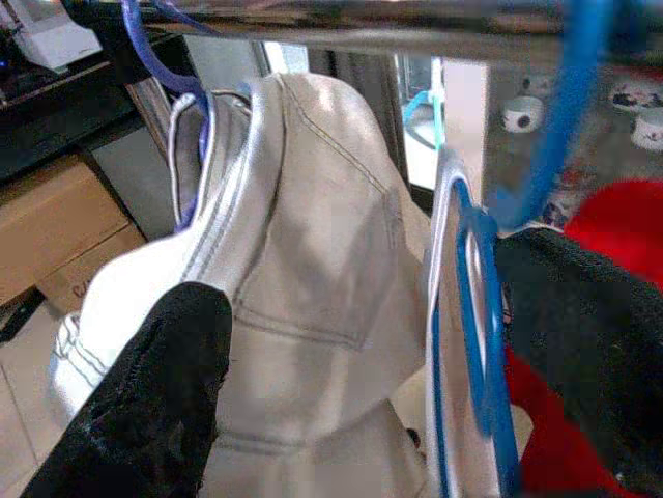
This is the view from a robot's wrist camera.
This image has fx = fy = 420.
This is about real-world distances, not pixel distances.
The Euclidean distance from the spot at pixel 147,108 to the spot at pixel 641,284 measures eleven inches.
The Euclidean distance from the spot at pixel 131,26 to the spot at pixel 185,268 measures four inches.
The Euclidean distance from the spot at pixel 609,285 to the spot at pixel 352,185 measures nine inches.
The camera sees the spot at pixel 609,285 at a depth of three inches.
